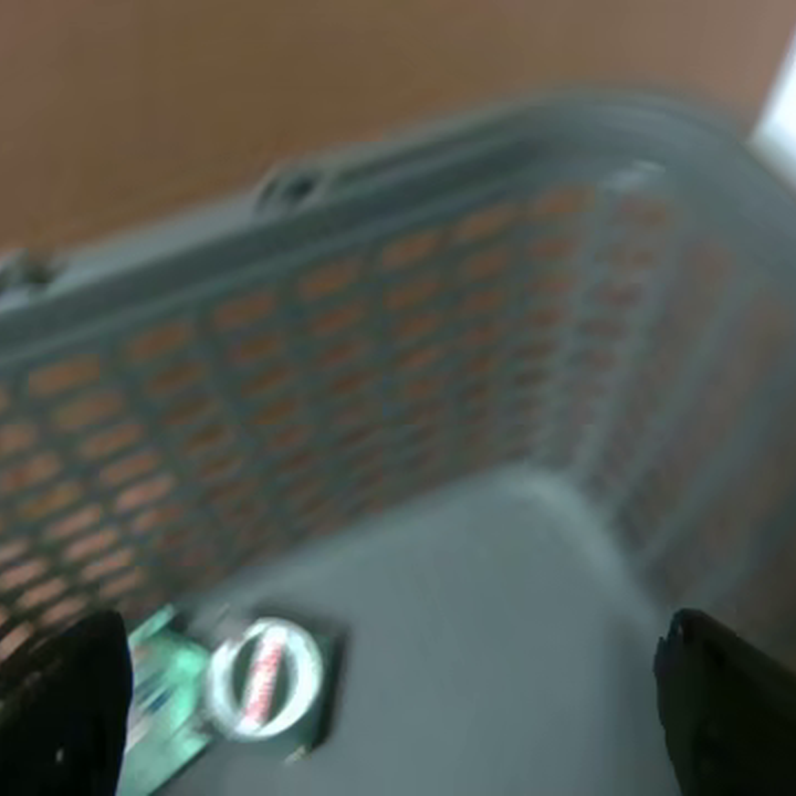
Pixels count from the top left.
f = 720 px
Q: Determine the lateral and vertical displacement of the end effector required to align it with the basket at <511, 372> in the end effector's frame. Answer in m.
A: right 0.068, down 0.089
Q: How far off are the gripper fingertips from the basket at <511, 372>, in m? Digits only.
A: 0.311
